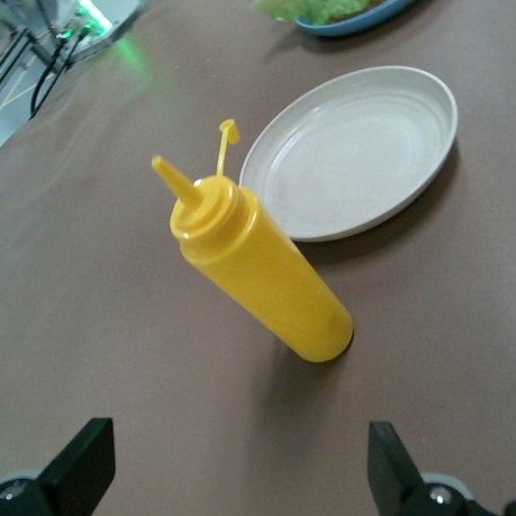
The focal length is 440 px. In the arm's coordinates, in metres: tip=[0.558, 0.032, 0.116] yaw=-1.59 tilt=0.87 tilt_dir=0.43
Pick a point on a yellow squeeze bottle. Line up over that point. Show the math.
Yellow squeeze bottle: pixel (254, 263)
Going straight down, the gripper lands at: (351, 485)
Error right in the image: about 0.002 m
Error up in the image: about 0.080 m
Image right, in the arm's axes = (cos(yaw), sin(yaw)) = (cos(-1.59), sin(-1.59)) = (-0.019, -1.000)
Image up, in the arm's axes = (-sin(yaw), cos(yaw)) = (1.000, -0.019)
Move = error right * image right + error up * image up = 0.002 * (-0.019, -1.000) + 0.080 * (1.000, -0.019) = (0.080, -0.004) m
New position = tip + move = (0.558, 0.032) + (0.080, -0.004) = (0.638, 0.028) m
Distance to move = sqrt(0.080^2 + (-0.004)^2) = 0.080 m
Lined up already (within 0.02 m)? 0.080 >= 0.02, so no
